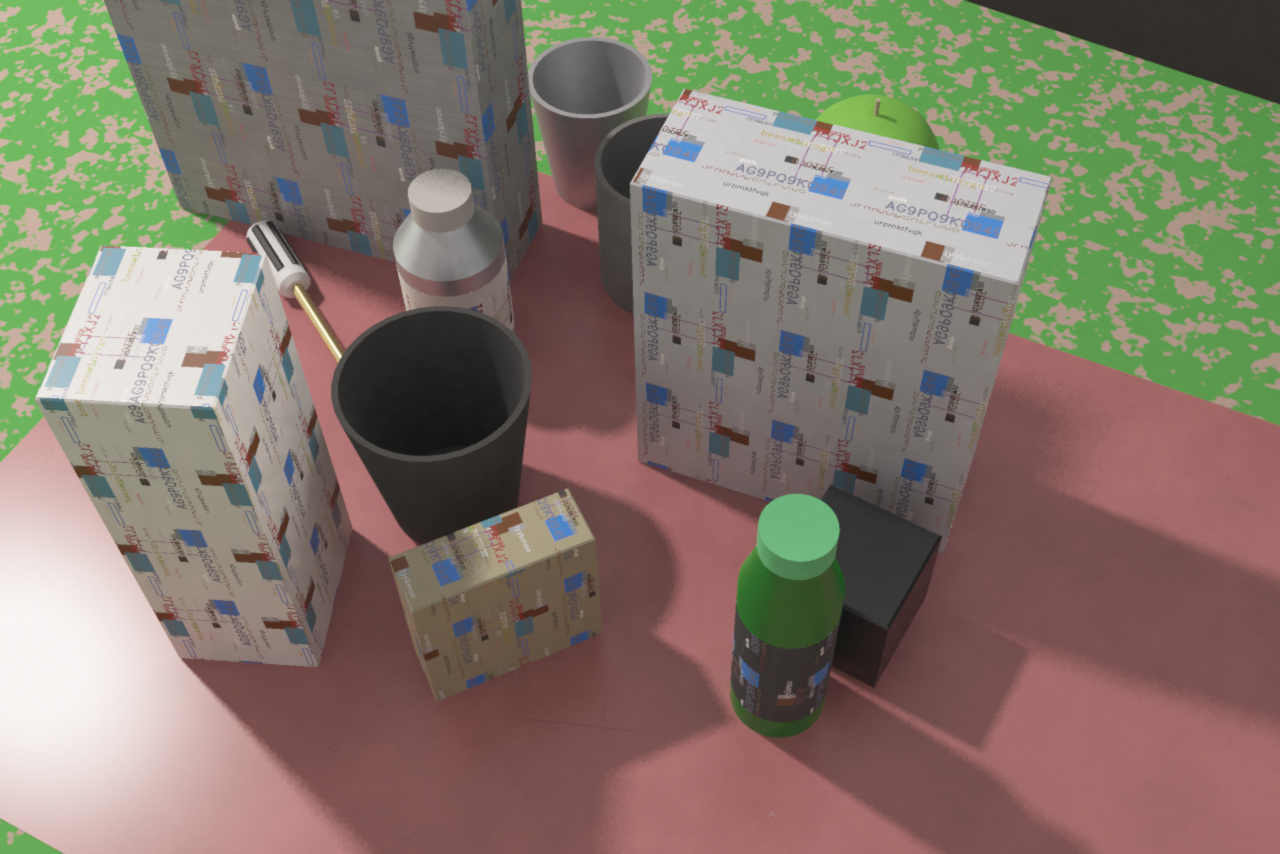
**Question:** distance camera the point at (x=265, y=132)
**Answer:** about 29.8in

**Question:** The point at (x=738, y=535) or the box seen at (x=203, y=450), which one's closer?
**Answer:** the box seen at (x=203, y=450)

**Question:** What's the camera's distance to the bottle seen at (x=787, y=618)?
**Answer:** about 21.7in

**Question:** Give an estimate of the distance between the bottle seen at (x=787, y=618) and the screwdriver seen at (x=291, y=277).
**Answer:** about 14.4in

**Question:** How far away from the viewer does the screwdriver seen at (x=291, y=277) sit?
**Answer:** about 30.6in

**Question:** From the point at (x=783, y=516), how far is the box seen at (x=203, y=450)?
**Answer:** about 8.4in

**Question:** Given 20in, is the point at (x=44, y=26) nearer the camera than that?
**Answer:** no

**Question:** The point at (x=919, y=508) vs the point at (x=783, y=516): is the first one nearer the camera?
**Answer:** no

